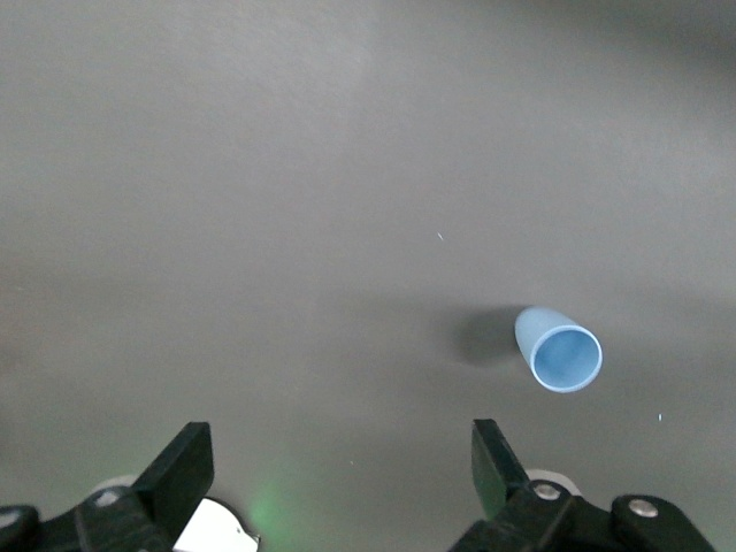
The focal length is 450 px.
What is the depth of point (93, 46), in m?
0.503
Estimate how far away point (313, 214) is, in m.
0.551
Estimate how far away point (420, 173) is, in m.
0.539
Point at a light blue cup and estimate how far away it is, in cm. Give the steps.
Pixel: (564, 355)
Edges: (521, 313), (590, 382)
Span in the image = sqrt((590 - 521)^2 + (382 - 313)^2) = 98 px
Actual span ≈ 11.4 cm
Distance from the camera = focal length * actual span / span in the image = 450 * 11.4 / 98 = 52.3 cm
